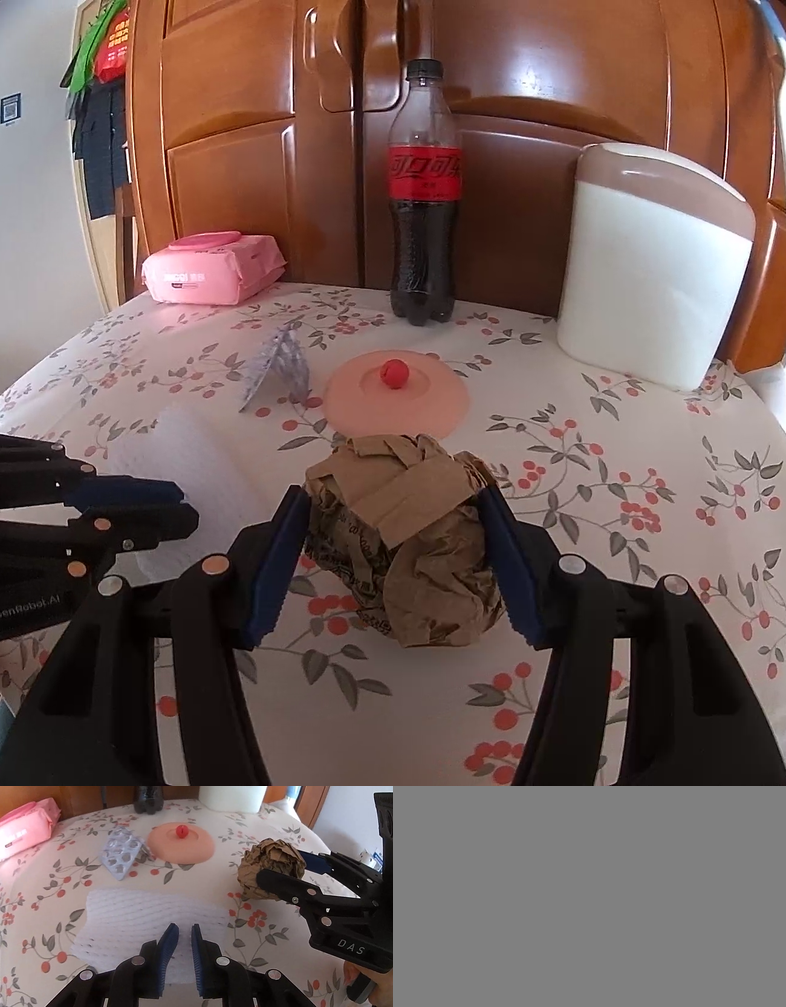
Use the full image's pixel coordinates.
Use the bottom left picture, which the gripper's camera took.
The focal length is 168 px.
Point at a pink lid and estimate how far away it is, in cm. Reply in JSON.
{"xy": [180, 846], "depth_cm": 21.7}
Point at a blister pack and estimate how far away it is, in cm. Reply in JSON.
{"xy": [122, 853], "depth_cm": 18.1}
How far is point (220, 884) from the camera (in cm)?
19.2
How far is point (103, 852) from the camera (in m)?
0.195
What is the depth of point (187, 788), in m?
0.360
